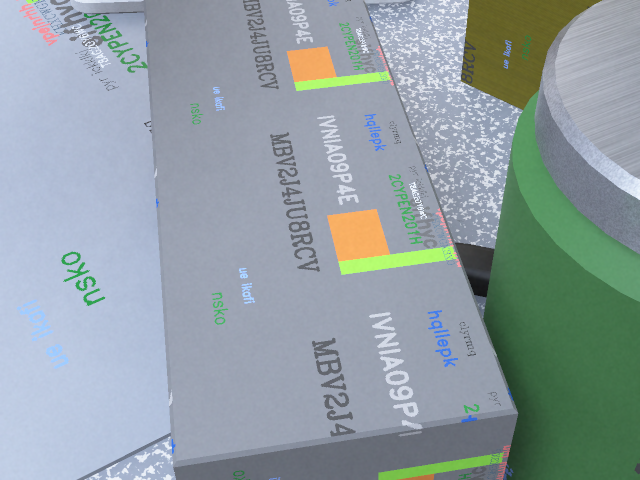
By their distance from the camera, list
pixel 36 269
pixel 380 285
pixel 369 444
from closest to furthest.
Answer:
pixel 369 444
pixel 380 285
pixel 36 269

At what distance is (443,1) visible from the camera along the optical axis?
411mm

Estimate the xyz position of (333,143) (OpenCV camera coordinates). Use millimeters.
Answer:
(3, -24, 235)

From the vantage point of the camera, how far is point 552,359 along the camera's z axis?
190 mm

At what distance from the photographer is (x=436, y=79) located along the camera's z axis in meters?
0.372

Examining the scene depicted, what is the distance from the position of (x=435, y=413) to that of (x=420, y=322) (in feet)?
0.074

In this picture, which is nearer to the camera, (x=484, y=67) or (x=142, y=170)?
(x=142, y=170)

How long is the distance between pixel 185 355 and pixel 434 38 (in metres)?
0.241

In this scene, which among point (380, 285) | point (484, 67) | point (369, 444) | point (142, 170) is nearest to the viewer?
point (369, 444)

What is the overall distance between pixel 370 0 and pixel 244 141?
19.0cm

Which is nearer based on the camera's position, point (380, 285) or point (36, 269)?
point (380, 285)

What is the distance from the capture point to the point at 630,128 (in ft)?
0.538

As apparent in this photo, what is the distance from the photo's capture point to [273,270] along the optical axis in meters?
0.206

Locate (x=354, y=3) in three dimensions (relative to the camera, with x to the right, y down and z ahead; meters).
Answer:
(0.010, -0.071, 0.281)

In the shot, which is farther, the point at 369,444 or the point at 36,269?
the point at 36,269

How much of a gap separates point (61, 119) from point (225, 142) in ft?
0.467

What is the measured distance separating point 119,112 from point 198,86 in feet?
0.374

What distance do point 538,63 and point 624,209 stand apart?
0.627 feet

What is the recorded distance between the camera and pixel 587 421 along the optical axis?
19.2 centimetres

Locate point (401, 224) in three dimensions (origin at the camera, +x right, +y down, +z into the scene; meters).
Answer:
(0.019, -0.004, 0.215)

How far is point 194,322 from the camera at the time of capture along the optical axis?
196mm

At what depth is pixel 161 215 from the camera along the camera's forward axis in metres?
0.219

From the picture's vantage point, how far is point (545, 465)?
212 mm
